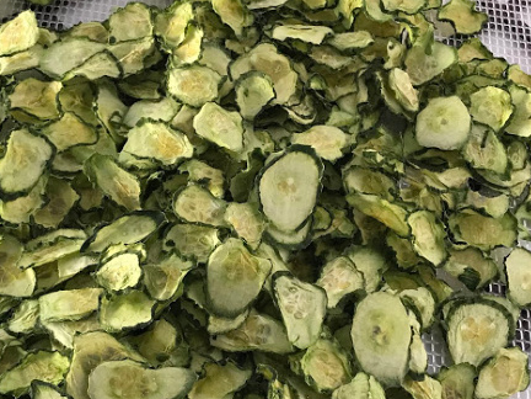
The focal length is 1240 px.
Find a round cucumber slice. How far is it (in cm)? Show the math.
Position in the image: (382, 338)
Endpoints: (377, 292), (389, 386)
Size in pixels = sqrt((389 - 377)^2 + (386 - 292)^2) = 95 px
Physical size: about 3.9 cm
Distance from the camera = focal length * physical size / size in pixels = 1240 * 3.9 / 95 = 50.9 cm
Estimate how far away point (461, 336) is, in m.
0.551
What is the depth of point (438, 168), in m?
0.594
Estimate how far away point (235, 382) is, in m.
0.517
